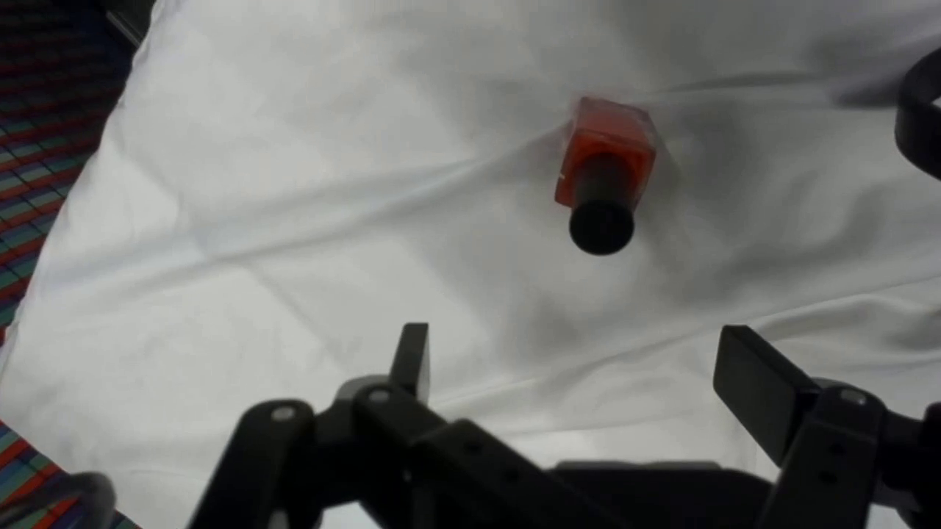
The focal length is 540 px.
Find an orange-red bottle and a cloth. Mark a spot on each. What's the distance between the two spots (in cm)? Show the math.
Orange-red bottle: pixel (612, 151), depth ~ 17.2 cm
Cloth: pixel (312, 206), depth ~ 25.4 cm
Gap across the image ~ 12.1 cm
Depth gap = 25.4 - 17.2 = 8.2 cm
Distance = sqrt(gap across the image**2 + depth gap**2) = sqrt(12.1**2 + 8.2**2) = 14.6 cm
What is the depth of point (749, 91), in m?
0.193
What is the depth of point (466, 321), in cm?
26.3
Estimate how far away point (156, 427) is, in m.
0.357
